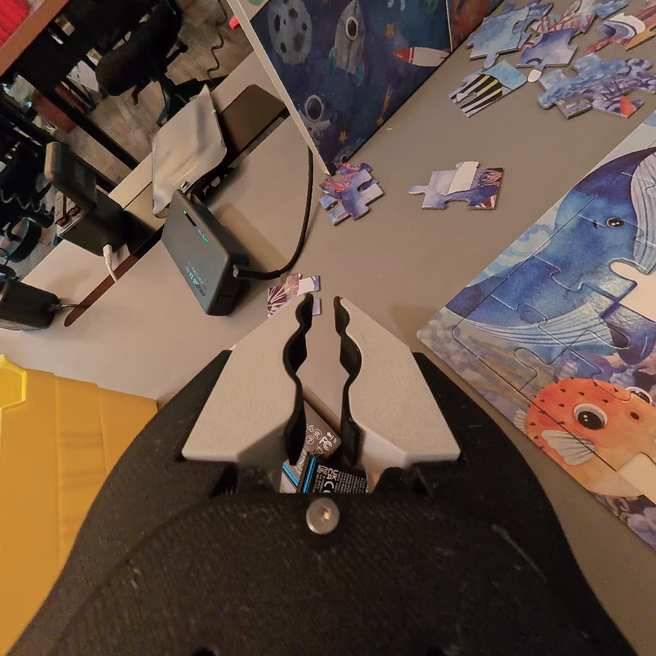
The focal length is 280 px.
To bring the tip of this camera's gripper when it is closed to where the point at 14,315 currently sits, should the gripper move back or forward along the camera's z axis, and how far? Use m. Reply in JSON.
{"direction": "forward", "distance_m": 0.168}

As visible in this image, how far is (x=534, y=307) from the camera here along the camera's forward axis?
0.157m

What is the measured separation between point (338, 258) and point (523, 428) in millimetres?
162

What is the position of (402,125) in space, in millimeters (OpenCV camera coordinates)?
(65, -176, 240)

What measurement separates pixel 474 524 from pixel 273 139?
1.187 feet

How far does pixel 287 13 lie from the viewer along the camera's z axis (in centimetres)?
17.1

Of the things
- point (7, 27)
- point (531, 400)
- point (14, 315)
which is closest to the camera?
point (531, 400)

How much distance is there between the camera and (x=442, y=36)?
0.758 feet

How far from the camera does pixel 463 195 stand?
7.69 inches

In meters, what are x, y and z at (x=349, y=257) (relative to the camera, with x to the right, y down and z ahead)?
(0.017, -0.056, 0.216)

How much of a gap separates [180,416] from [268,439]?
0.99 inches

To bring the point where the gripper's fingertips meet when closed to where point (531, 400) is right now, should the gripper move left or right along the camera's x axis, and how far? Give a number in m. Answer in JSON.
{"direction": "right", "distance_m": 0.107}

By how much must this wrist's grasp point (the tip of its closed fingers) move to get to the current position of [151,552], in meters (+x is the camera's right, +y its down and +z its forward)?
(-0.029, 0.052, -0.107)

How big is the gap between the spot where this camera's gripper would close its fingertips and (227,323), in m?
0.125

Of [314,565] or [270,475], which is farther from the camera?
[270,475]

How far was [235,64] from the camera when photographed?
1.941 m

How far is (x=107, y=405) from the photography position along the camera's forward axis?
19.4 cm

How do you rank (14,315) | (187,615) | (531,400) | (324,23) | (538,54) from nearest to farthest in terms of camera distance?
1. (187,615)
2. (531,400)
3. (324,23)
4. (538,54)
5. (14,315)

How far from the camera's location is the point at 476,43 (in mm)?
234

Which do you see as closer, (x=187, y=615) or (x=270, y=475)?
(x=187, y=615)

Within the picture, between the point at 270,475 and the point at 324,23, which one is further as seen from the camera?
the point at 324,23

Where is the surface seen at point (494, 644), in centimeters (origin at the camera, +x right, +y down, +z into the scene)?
(2.3, 4.3, 3.7)

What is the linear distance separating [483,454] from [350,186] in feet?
0.748

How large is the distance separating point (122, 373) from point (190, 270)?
12.8 centimetres

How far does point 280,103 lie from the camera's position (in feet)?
1.060

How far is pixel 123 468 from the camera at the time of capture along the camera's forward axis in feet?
0.200

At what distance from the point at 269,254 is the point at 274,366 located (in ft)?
0.596
